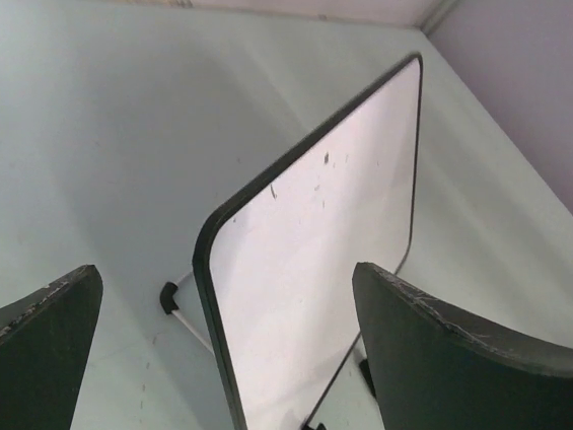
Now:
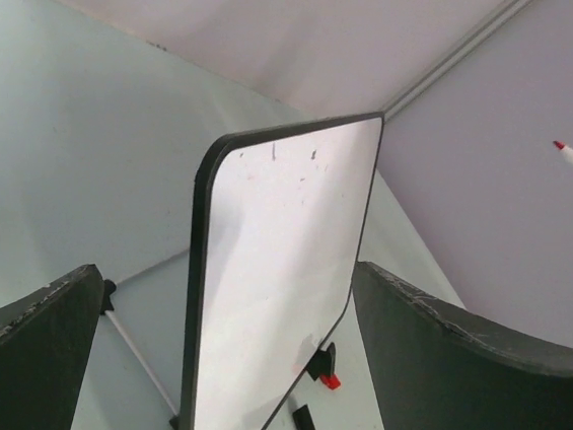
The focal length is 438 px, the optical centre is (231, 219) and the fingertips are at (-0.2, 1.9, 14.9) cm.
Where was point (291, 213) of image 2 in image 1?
[311, 221]
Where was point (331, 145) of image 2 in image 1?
[348, 135]
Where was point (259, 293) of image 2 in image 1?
[290, 299]
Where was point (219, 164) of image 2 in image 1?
[213, 241]
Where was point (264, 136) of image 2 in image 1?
[256, 187]
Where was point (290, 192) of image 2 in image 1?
[304, 207]
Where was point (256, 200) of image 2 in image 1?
[263, 238]
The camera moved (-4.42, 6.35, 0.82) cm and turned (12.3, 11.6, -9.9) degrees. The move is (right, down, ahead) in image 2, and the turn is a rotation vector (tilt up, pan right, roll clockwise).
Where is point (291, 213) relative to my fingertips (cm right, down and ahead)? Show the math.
Match in image 1: (311, 221)
Lens distortion: small
Without the rotation = (311, 221) rotated by (-12.3, -11.6, 9.9) degrees = (213, 322)
Shift in y = 322 - 213 = 109 px
Pixels from centre = 322 - 219 = 103 px
Depth = (focal length × move down - pixels from centre × move ahead) / shift = (438 × 6.35 - 103 × 0.82) / 109 = (2781.3 - 84.46) / 109 = 2696.84 / 109 = 24.7 cm
Right of the camera = (x - centre x) × depth / focal length = (291 - 231) × 24.7 / 438 = 3.4 cm
Down from the camera = (y - centre y) × depth / focal length = (213 - 219) × 24.7 / 438 = -0.3 cm
Offset = (right, down, depth) - fingertips = (3.4, -0.3, 24.7) - (-0.2, 1.9, 14.9) = (3.6, -2.2, 9.8) cm
Would the fingertips close on that exact spot? no
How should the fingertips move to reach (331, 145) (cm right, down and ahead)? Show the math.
Match in image 1: (348, 135)
Lens distortion: small
Without the rotation = (348, 135) rotated by (-12.3, -11.6, 9.9) degrees = (260, 244)
Shift in y = 244 - 145 = 99 px
Pixels from centre = 244 - 219 = 25 px
Depth = (focal length × move down - pixels from centre × move ahead) / shift = (438 × 6.35 - 25 × 0.82) / 99 = (2781.3 - 20.5) / 99 = 2760.8 / 99 = 27.9 cm
Right of the camera = (x - centre x) × depth / focal length = (331 - 231) × 27.9 / 438 = 6.4 cm
Down from the camera = (y - centre y) × depth / focal length = (145 - 219) × 27.9 / 438 = -4.7 cm
Offset = (right, down, depth) - fingertips = (6.4, -4.7, 27.9) - (-0.2, 1.9, 14.9) = (6.6, -6.6, 13.0) cm
Would the fingertips close on that exact spot? no
